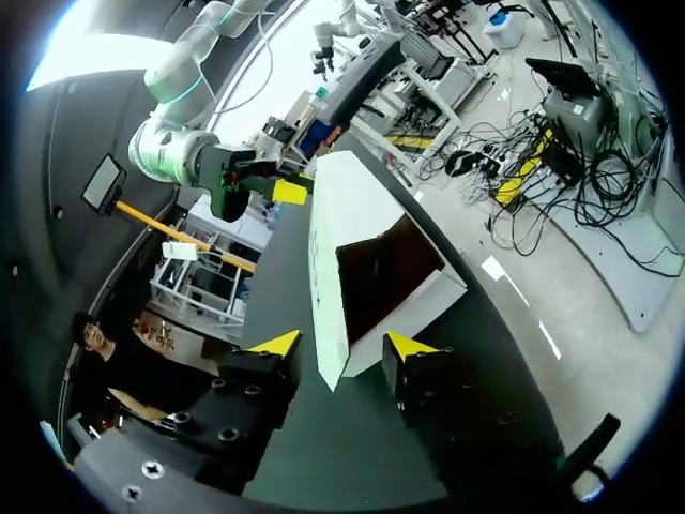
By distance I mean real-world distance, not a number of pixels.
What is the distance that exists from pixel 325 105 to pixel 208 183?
1.67 meters

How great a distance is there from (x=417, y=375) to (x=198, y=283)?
140.59 inches

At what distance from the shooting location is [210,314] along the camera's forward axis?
2961 mm

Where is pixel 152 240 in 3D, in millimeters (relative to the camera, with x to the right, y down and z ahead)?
(-4107, -238, 3559)

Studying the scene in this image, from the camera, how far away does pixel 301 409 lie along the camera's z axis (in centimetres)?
24.2

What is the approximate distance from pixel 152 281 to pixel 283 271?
3051mm

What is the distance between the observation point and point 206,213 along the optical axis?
12.324 ft

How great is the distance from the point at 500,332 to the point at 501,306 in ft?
2.70

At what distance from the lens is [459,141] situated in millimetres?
1261

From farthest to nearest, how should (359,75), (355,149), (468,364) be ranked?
(359,75) > (355,149) > (468,364)

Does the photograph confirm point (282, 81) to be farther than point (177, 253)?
Yes

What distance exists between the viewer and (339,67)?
3.28 metres

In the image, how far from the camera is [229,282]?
10.711ft

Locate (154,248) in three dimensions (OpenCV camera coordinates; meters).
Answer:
(-4.195, -0.056, 3.713)

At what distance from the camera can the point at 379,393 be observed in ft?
0.55

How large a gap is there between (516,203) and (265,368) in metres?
1.08

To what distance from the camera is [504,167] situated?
0.87 metres

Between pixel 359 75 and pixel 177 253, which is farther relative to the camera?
pixel 359 75

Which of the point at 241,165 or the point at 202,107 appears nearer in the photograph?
the point at 241,165

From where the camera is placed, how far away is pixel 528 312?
0.61 meters

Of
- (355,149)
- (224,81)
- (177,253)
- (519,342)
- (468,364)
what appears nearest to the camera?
(468,364)

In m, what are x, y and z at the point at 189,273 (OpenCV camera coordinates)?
(-2.464, 0.353, 3.003)

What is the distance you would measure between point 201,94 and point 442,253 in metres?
0.46
